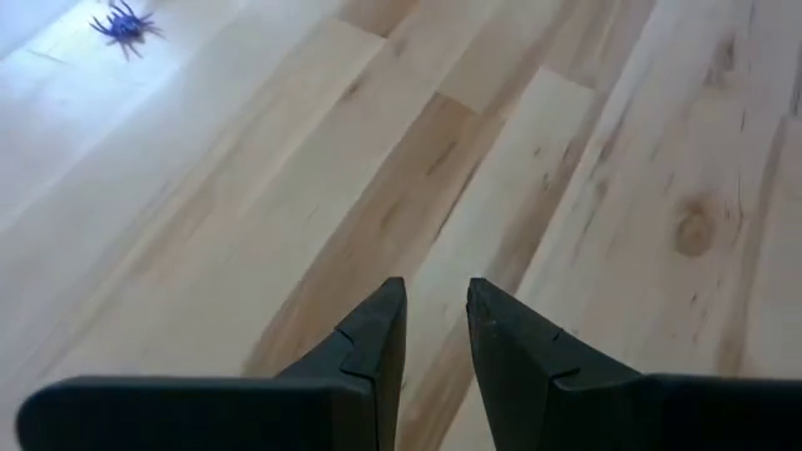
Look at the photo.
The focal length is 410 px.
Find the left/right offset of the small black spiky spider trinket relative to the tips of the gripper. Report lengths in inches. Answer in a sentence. The horizontal offset in the image from the tool tip to the small black spiky spider trinket is 7.0 inches to the left.
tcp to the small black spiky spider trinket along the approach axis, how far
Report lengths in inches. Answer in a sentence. The small black spiky spider trinket lies ahead of the gripper tips, along the gripper axis, by 6.7 inches.
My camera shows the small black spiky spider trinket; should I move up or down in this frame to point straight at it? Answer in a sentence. To point straight at the small black spiky spider trinket, the robot's hand shifts in its camera picture up.
